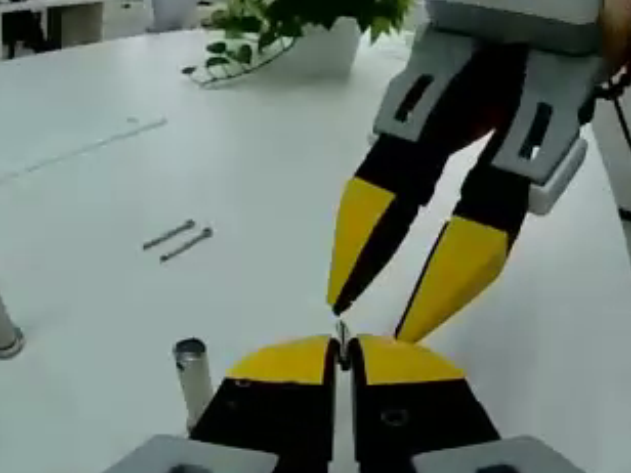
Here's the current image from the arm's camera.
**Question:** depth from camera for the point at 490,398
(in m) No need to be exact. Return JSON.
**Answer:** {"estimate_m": 0.23}

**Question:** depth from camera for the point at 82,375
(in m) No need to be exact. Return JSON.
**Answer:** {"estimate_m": 0.21}

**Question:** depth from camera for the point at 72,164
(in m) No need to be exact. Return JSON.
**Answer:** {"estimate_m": 0.40}

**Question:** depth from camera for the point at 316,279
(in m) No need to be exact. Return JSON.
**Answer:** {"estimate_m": 0.31}

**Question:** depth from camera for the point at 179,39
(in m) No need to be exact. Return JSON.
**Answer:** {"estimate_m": 1.05}

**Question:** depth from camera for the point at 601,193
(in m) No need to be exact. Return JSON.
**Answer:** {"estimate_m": 0.48}

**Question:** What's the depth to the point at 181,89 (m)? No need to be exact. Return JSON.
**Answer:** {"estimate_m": 0.66}

